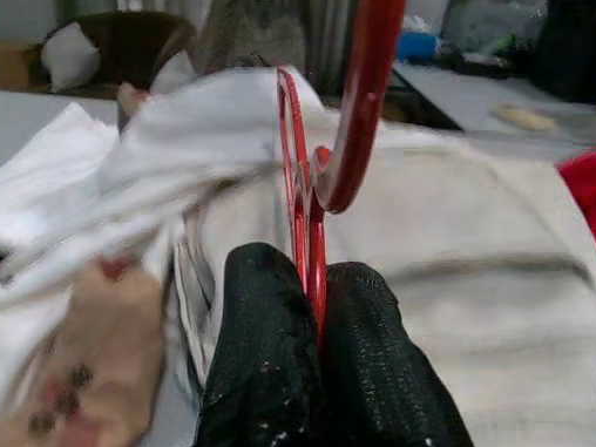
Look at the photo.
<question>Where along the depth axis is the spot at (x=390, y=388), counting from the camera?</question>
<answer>2.4 inches</answer>
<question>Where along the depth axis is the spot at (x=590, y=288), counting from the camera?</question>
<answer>8.5 inches</answer>
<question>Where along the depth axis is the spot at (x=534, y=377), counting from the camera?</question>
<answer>7.5 inches</answer>
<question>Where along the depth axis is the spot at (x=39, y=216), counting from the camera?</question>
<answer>12.9 inches</answer>
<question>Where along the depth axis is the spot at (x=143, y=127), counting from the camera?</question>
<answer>12.4 inches</answer>
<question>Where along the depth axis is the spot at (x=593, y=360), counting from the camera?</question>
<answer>7.5 inches</answer>
